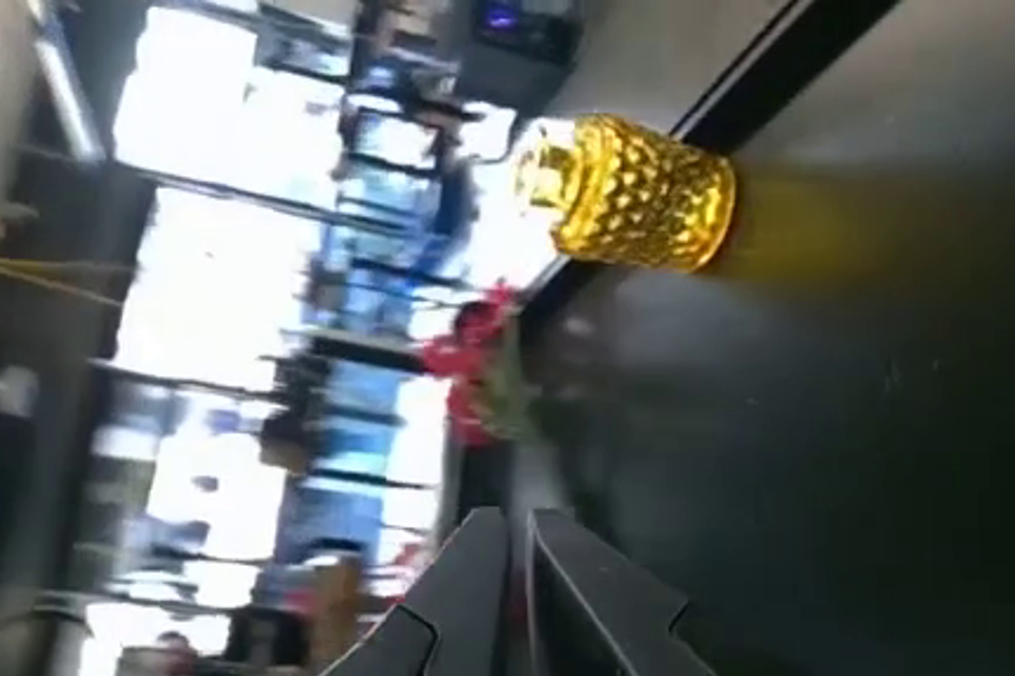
For my lab report, what is the width of the gold vase seen at 632,189? Answer in mm.
Answer:
about 63 millimeters
Need the gold vase seen at 632,189's length. Answer in mm.
Answer:
about 107 millimeters
Checking: how far is the gold vase seen at 632,189 from my camera right now? Answer in mm.
Answer:
about 358 millimeters
